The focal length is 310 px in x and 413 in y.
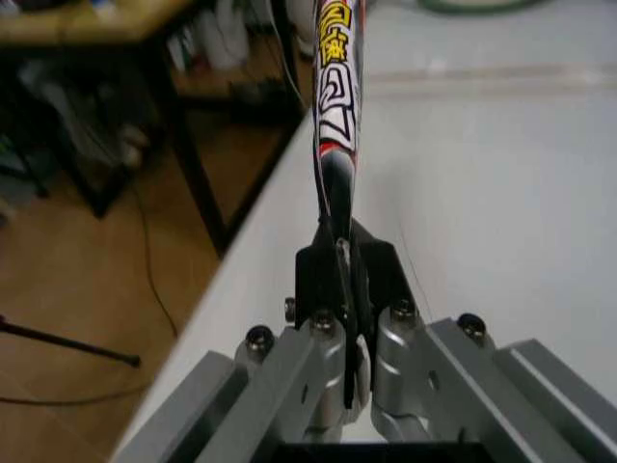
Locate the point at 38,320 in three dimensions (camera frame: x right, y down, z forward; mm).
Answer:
(-1173, 292, 1351)

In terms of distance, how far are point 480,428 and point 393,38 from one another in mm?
421

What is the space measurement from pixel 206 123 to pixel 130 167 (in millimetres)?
530

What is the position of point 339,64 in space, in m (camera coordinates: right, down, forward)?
(0.017, -0.062, 0.153)

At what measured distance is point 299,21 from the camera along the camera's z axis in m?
2.04

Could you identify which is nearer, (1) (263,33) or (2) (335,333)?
(2) (335,333)

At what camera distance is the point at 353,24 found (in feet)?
0.52

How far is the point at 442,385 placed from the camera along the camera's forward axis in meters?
0.07

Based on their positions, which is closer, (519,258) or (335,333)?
(335,333)

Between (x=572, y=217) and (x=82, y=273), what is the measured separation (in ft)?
5.81

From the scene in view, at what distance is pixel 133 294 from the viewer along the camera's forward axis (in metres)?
1.34

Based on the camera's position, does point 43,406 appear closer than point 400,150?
No

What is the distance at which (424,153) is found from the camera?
27.3 cm

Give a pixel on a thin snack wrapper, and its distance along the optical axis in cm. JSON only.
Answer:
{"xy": [335, 87], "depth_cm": 15.0}

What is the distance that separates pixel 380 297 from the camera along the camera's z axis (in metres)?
0.10

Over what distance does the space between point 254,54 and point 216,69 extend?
0.32 meters

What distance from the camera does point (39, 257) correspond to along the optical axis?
1.59 meters

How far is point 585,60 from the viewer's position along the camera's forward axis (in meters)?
0.30
